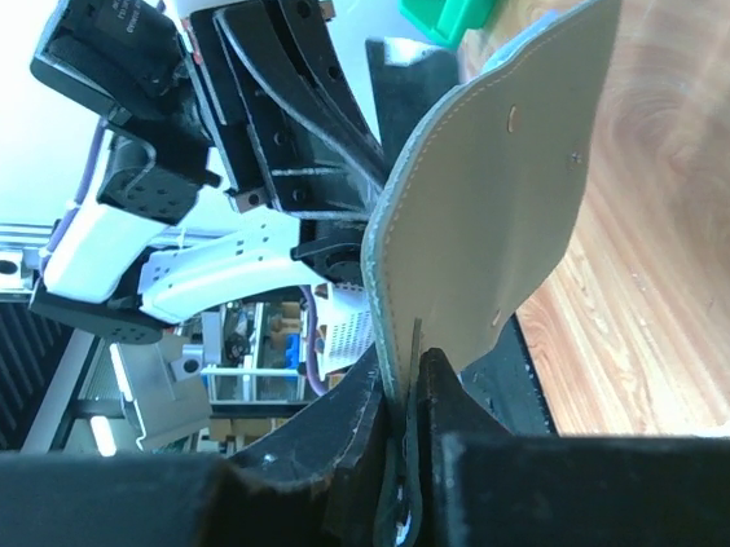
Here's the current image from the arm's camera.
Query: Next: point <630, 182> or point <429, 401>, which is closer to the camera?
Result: Point <429, 401>
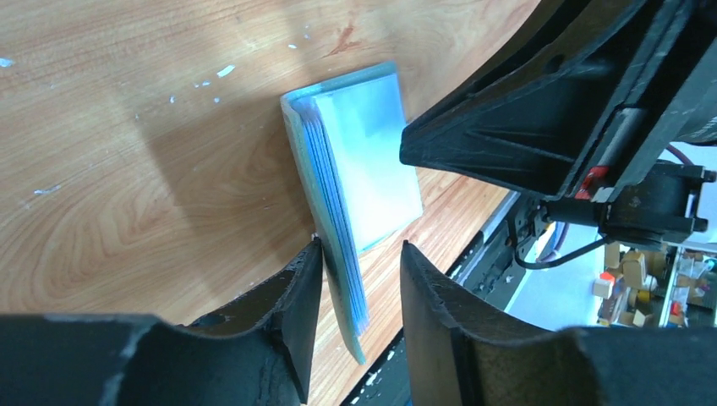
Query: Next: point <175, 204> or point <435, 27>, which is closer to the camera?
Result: Point <175, 204>
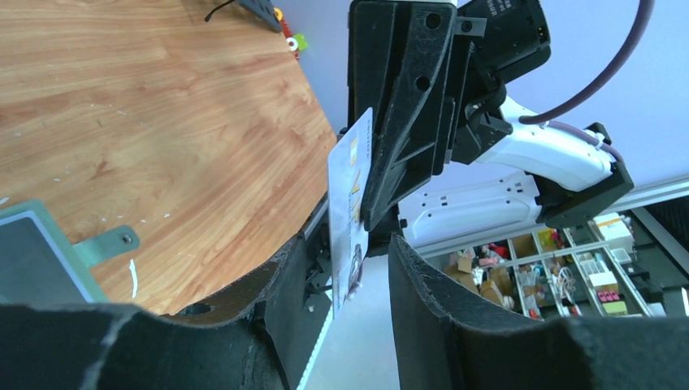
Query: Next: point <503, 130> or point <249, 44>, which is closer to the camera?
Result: Point <503, 130>
